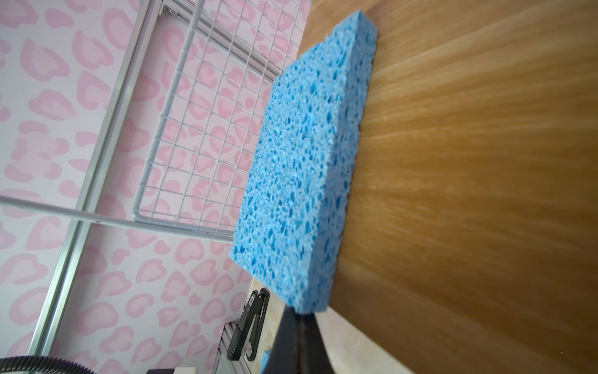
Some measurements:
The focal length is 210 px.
The arm's lateral step to align the jaws with the blue sponge at x=303, y=168 is 2 mm right.
Along where the gripper points, the separation between its tips and the blue sponge at x=303, y=168 is 24 mm.
In the wrist camera image, pointing straight at the blue sponge at x=303, y=168 requires the gripper to move up.
